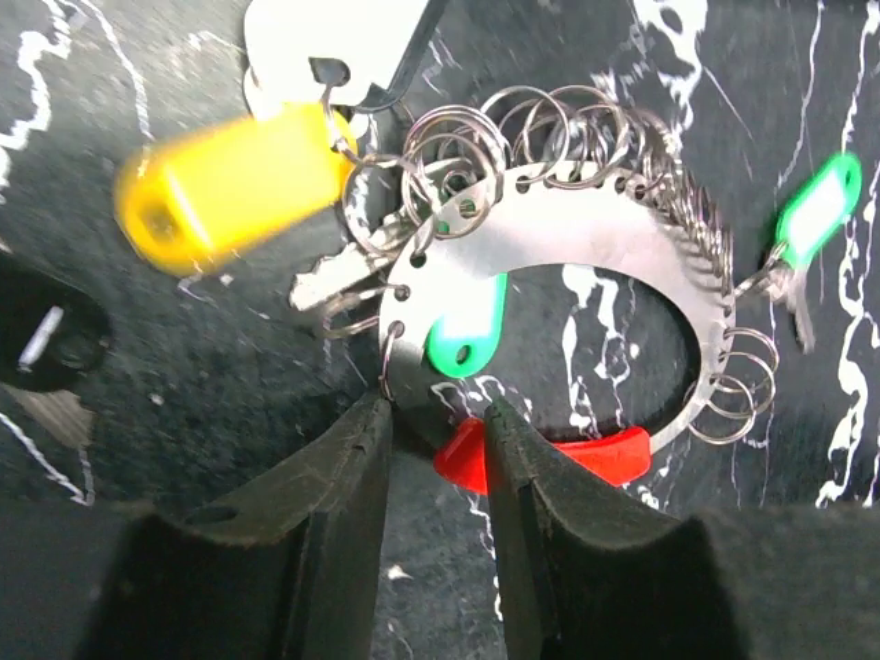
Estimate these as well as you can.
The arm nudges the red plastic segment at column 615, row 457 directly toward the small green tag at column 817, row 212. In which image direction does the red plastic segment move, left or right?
right
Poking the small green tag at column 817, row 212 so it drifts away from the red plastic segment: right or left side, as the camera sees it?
left
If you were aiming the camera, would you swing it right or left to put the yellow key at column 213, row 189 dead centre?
left
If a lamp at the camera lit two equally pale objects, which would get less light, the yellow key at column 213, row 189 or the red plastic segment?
the red plastic segment
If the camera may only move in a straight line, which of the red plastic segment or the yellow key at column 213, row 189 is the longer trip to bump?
the red plastic segment
